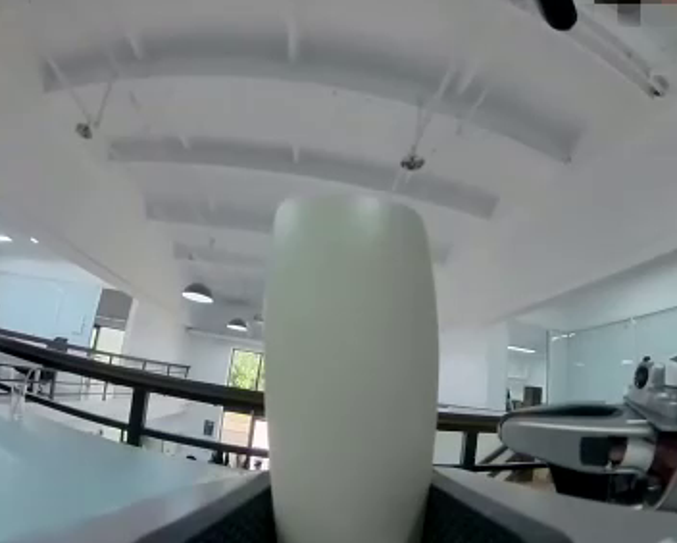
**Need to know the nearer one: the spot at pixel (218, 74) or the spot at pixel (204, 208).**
The spot at pixel (218, 74)

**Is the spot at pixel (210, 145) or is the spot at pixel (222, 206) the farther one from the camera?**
The spot at pixel (222, 206)

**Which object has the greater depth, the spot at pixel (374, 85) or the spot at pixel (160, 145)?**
The spot at pixel (160, 145)

